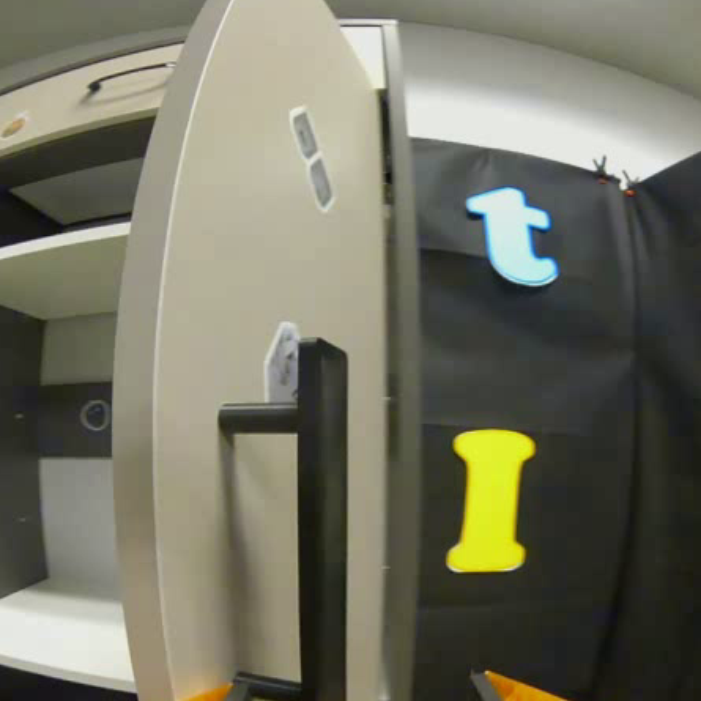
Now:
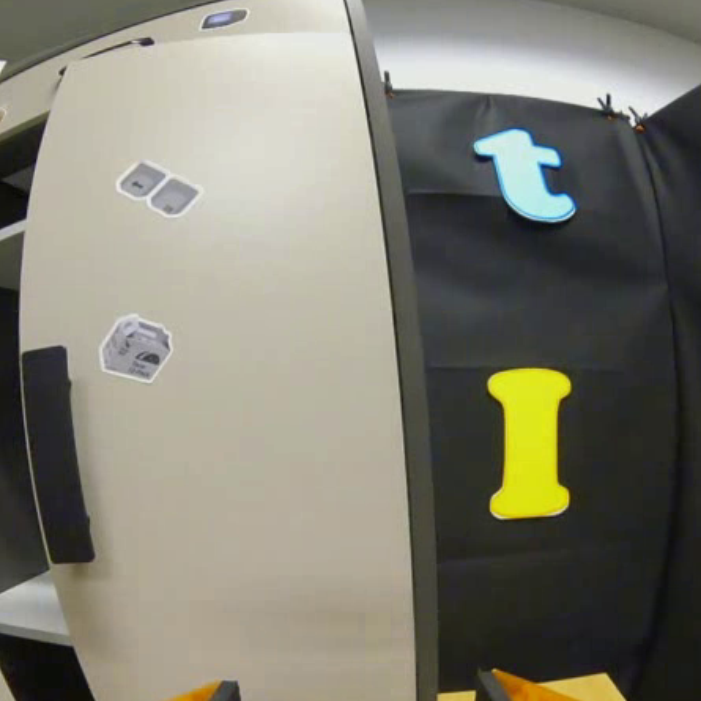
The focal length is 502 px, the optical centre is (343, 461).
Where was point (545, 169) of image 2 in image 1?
[533, 231]
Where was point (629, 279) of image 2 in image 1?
[600, 346]
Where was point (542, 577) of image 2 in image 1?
[491, 629]
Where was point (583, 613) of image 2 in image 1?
[529, 665]
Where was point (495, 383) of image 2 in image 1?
[461, 442]
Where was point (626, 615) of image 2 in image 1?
[569, 666]
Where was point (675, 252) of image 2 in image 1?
[647, 322]
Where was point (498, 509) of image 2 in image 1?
[455, 563]
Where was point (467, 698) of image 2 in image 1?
out of view
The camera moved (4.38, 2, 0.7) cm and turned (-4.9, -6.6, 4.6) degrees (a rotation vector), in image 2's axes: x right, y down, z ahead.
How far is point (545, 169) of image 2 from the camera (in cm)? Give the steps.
In image 1: (533, 231)
Lens distortion: too large to triangulate
Depth ≈ 89.7 cm
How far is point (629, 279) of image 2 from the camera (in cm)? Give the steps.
In image 1: (600, 346)
Lens distortion: too large to triangulate
Depth ≈ 91.3 cm
